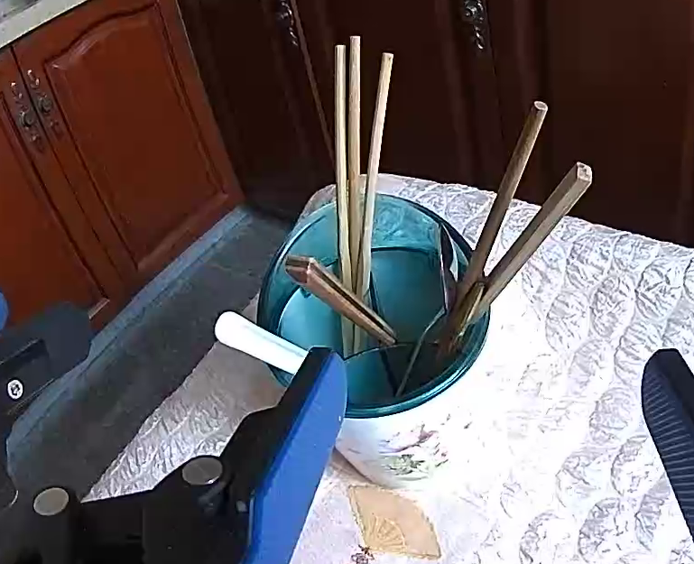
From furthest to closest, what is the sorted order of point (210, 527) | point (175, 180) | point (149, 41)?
point (175, 180) → point (149, 41) → point (210, 527)

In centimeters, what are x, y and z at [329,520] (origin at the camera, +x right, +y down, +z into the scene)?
(-1.7, 14.9, 32.8)

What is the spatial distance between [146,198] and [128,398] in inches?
18.65

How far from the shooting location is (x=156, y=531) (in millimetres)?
76

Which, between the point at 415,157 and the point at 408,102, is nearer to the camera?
the point at 408,102

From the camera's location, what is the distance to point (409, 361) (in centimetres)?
28.9

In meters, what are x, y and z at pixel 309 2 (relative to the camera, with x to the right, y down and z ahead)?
(-0.092, -0.512, 0.948)

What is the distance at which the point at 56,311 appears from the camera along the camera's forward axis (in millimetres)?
152

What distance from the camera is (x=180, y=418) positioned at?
419 mm

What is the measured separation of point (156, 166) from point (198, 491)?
1.33 m

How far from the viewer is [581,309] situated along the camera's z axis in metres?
0.36

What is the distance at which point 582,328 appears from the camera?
359mm

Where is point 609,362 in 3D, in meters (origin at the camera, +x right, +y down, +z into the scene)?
(0.173, 0.058, 0.342)

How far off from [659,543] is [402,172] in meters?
0.93

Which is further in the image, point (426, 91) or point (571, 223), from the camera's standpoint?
point (426, 91)

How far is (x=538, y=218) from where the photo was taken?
7.71 inches

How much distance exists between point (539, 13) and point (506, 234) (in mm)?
483

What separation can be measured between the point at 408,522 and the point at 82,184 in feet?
3.63

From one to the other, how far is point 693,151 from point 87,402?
4.503ft

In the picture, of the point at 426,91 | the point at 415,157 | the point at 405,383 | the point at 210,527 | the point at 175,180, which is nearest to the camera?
the point at 210,527

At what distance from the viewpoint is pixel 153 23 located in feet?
3.76

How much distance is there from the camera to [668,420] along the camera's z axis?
94mm

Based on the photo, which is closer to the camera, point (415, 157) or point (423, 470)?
point (423, 470)
